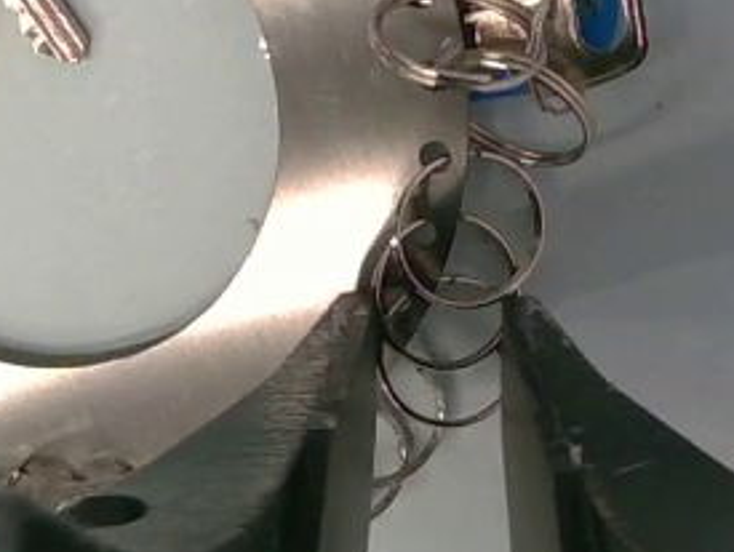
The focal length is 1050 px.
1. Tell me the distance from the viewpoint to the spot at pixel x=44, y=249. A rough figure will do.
169 mm
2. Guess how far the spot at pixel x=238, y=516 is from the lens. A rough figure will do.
74 mm
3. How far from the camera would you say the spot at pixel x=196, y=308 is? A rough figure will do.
167 mm
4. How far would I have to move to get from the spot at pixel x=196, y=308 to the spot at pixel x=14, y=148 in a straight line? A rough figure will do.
37 mm
